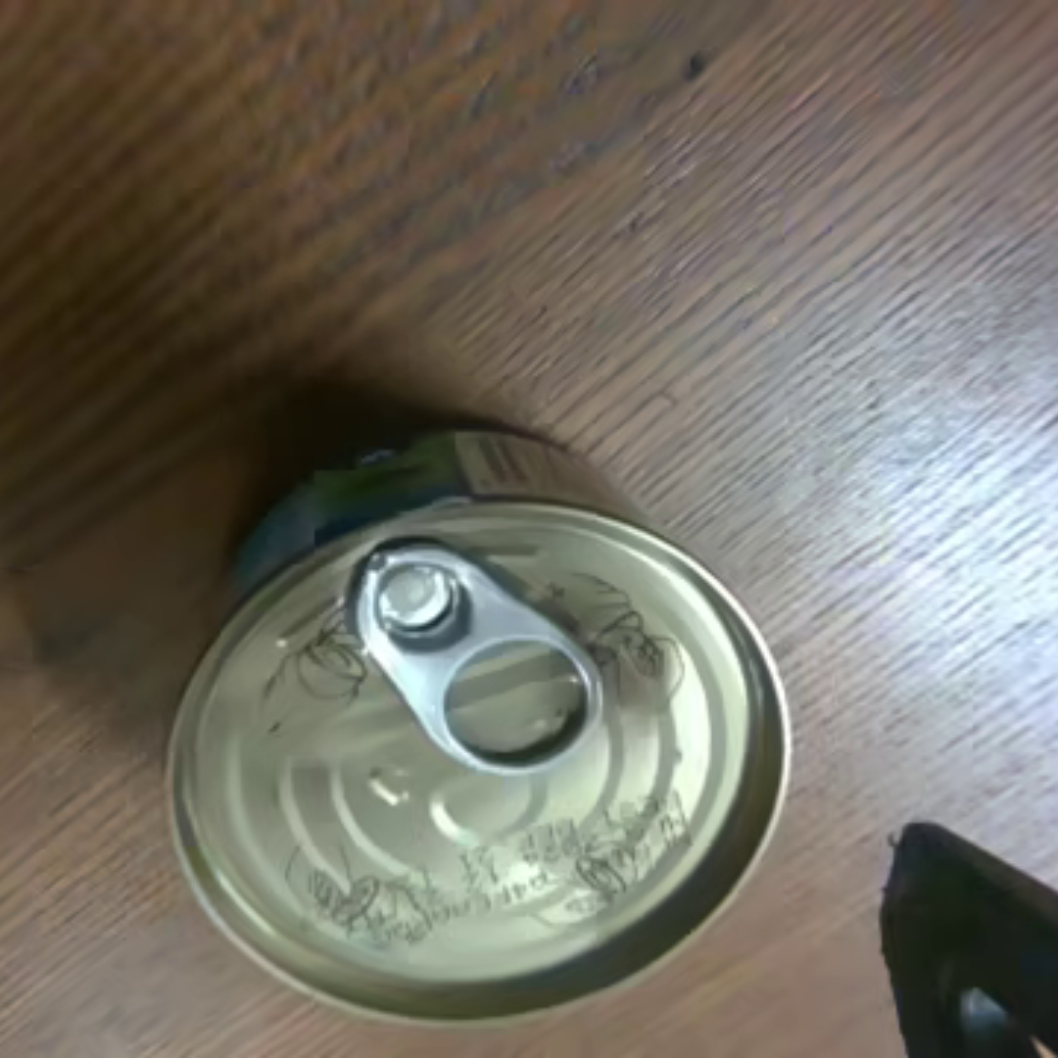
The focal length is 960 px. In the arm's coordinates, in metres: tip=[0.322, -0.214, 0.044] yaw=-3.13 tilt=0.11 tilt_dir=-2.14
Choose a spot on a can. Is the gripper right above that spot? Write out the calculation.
Can: at (477, 753)
Going straight down, the gripper lands at: (388, 747)
Gap right in the picture ≈ 0.011 m
Gap up in the picture ≈ -0.001 m
Picture right, in the arm's axes = (cos(yaw), sin(yaw)) = (cos(-3.13), sin(-3.13)) = (-1.000, -0.012)
Picture up, in the arm's axes = (-sin(yaw), cos(yaw)) = (0.012, -1.000)
Move = gap right × picture right + gap up × picture up = 0.011 × (-1.000, -0.012) + (-0.001) × (0.012, -1.000) = (-0.011, 0.001) m
Goal = tip + move = (0.322, -0.214) + (-0.011, 0.001) = (0.311, -0.213) m
Distance to move = √((-0.011)² + 0.001²) = 0.011 m
Lined up (within 0.02 m)? 0.011 < 0.02, so yes
